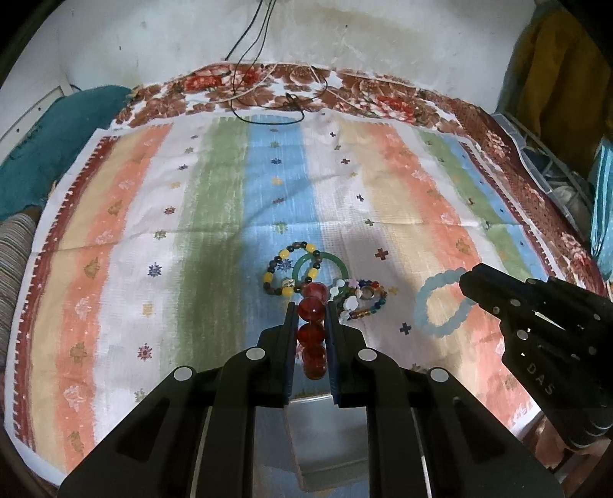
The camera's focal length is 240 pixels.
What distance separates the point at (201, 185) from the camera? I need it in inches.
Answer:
15 in
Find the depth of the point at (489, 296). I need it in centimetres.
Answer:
11 cm
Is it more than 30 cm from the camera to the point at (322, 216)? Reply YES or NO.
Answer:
YES
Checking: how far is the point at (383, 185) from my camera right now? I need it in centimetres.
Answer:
44 cm
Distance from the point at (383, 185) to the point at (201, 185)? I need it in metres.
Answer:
0.34 m
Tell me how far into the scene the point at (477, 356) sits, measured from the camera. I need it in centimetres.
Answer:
26 cm
